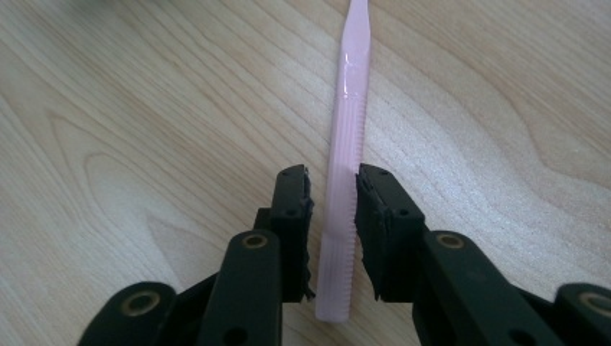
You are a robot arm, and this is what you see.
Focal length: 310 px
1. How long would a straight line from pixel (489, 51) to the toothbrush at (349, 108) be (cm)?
Best guess: 6.1 cm.
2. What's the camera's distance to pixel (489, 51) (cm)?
That's 12.5 cm.
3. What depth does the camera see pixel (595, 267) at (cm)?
Approximately 11.3 cm.
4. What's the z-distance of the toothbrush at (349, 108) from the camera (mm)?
I'd say 129 mm.
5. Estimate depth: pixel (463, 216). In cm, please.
Maybe 12.0 cm.
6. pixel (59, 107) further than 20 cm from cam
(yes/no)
No
